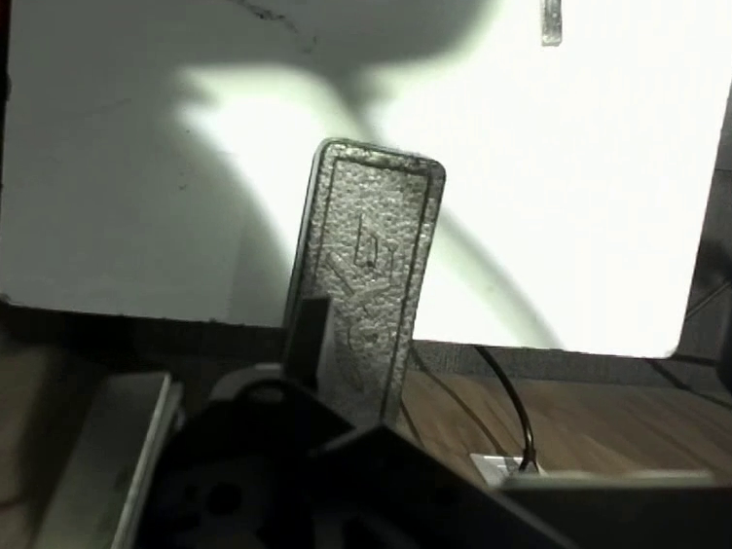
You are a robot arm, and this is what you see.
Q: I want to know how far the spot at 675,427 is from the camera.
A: I'd say 1.084 metres.
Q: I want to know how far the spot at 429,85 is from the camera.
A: I'd say 0.291 metres.
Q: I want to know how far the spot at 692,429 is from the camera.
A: I'd say 1.093 metres.
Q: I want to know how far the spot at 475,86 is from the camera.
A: I'd say 0.293 metres.
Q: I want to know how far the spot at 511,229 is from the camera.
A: I'd say 0.303 metres.
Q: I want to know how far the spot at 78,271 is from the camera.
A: I'd say 0.292 metres.
